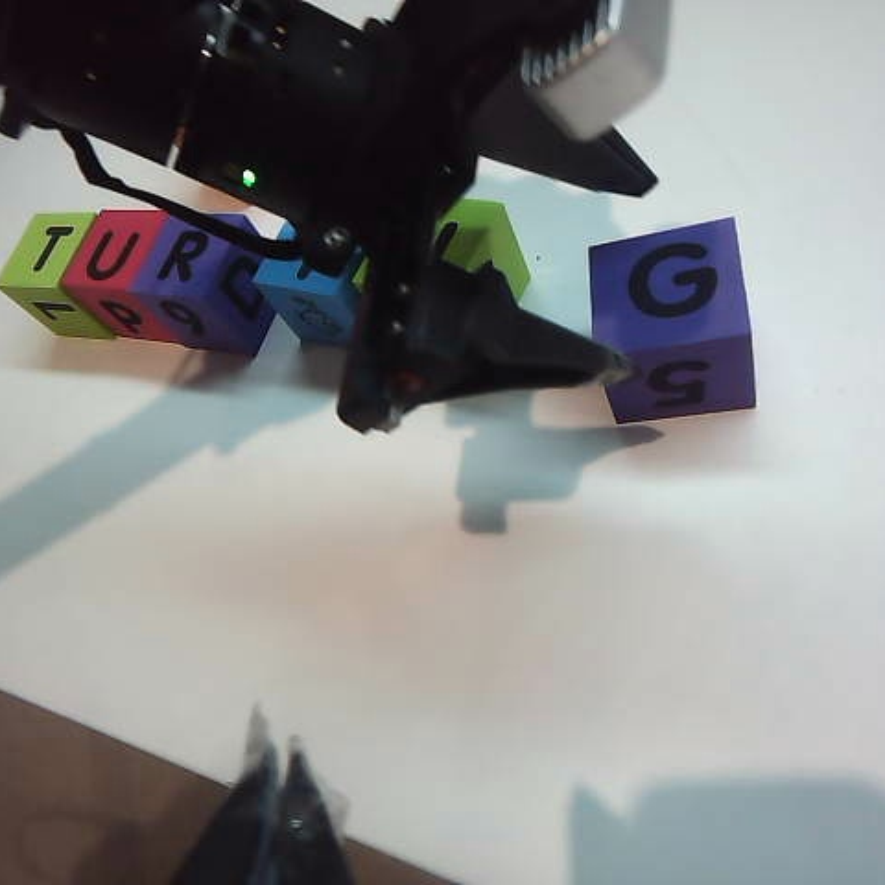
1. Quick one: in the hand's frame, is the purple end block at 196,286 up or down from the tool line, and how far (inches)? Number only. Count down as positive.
2.6
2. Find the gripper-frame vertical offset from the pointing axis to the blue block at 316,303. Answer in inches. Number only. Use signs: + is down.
2.5
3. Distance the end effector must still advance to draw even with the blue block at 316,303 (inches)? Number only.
11.4
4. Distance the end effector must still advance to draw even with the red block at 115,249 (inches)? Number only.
14.2
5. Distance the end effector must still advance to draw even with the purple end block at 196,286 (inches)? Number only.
12.4
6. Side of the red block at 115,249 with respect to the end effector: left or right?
left
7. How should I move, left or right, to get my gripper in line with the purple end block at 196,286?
left
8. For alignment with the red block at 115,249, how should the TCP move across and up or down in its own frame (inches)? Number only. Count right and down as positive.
[-4.9, 2.5]
